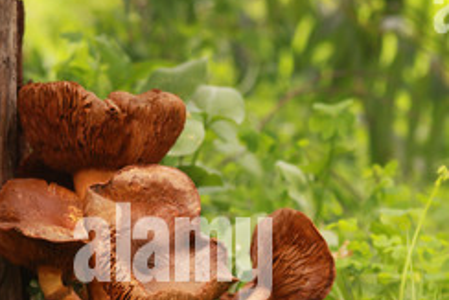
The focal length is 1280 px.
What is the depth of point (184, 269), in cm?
64.3
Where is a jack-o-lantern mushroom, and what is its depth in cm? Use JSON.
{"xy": [151, 262], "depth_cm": 64.6}
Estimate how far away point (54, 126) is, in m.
0.66
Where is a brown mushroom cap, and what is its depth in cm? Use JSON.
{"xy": [98, 126], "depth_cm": 66.2}
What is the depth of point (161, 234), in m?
0.65
